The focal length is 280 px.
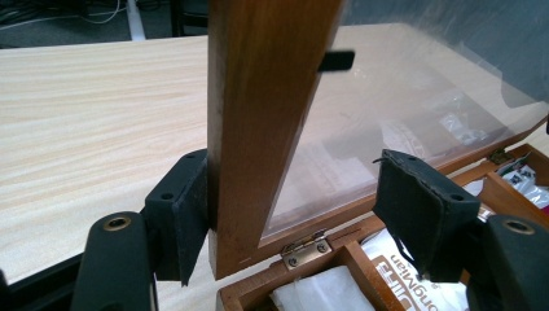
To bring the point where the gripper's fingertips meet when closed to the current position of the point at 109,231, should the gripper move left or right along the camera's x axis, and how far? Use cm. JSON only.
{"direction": "left", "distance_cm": 4.5}

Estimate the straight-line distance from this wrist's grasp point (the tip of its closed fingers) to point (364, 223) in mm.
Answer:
55

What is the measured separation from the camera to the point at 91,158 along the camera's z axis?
0.204m

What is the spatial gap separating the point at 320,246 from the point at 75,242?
0.463 feet

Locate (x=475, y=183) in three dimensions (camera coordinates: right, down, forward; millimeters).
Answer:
(134, 18, 186)

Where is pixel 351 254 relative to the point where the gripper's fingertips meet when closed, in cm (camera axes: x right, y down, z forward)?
(2.7, 3.9, 1.8)

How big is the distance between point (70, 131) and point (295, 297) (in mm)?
210

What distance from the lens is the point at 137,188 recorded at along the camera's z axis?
194 millimetres

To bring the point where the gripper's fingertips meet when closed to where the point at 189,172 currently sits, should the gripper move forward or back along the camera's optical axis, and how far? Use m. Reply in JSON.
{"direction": "back", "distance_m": 0.036}

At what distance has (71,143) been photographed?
0.210 m

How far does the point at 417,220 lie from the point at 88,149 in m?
0.224

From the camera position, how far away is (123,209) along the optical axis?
0.182 m

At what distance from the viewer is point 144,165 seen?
20.8 centimetres

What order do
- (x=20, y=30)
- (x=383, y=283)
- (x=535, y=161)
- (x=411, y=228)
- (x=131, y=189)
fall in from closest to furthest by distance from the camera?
1. (x=411, y=228)
2. (x=383, y=283)
3. (x=131, y=189)
4. (x=535, y=161)
5. (x=20, y=30)

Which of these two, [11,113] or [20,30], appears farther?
[20,30]

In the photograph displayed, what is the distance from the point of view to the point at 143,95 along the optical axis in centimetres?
26.1

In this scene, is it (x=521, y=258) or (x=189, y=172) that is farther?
(x=189, y=172)

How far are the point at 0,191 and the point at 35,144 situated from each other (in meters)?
0.041

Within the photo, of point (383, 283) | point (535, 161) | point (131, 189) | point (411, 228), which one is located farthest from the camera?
point (535, 161)

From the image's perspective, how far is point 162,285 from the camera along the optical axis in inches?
6.11

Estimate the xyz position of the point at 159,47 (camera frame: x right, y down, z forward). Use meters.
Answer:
(-0.132, -0.125, 0.323)

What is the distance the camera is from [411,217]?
0.077 m

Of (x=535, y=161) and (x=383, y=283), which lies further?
(x=535, y=161)

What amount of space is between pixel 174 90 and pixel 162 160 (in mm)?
91

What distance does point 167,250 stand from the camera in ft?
0.217

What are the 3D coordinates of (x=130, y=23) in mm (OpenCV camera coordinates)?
(-771, -703, 1489)

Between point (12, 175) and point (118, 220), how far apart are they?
18.2 cm
